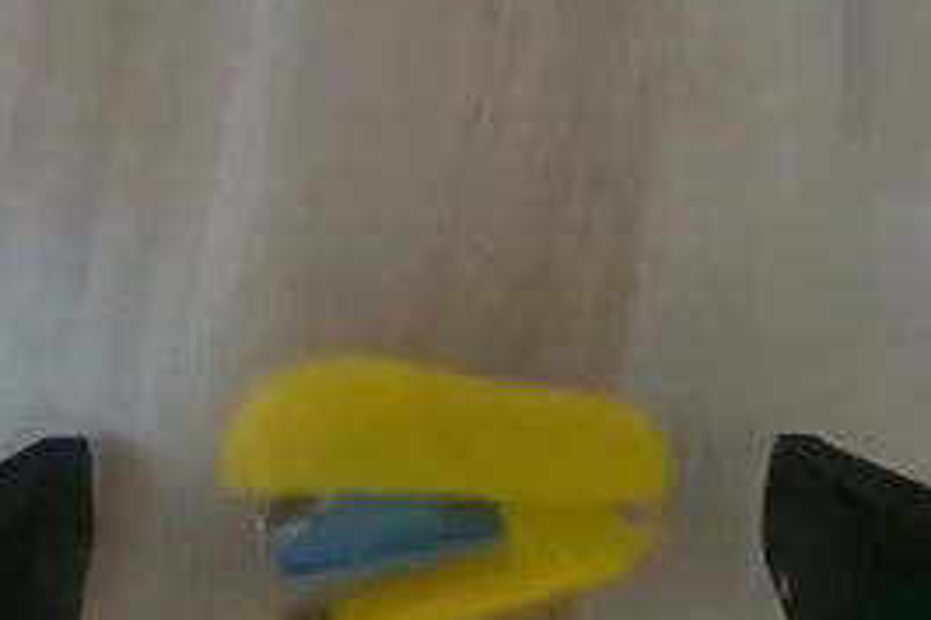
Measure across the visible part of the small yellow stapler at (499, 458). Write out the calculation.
True size ≈ 3.4 cm
Opposite edges: (264, 534), (637, 414)
Size in the image = √((637 - 264)² + (534 - 414)²) = 392 px
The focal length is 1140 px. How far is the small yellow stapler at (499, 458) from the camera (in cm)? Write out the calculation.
Depth = focal length × true size / size in the image = 1140 × 3.4 / 392 = 9.9 cm
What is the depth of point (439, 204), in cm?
11.7
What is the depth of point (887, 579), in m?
0.086
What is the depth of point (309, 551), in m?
0.100
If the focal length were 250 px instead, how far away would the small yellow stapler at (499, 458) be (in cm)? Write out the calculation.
Depth = focal length × true size / size in the image = 250 × 3.4 / 392 = 2.2 cm
